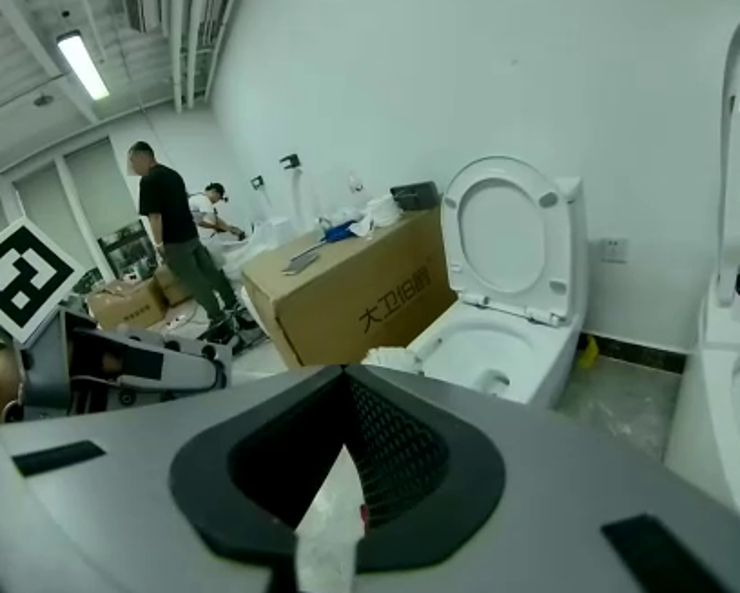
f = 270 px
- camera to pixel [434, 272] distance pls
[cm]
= 108.2
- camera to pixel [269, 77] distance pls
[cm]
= 153.9
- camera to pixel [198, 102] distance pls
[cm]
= 298.8
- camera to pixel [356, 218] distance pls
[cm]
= 111.9
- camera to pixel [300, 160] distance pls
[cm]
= 183.3
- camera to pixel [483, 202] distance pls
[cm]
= 65.9
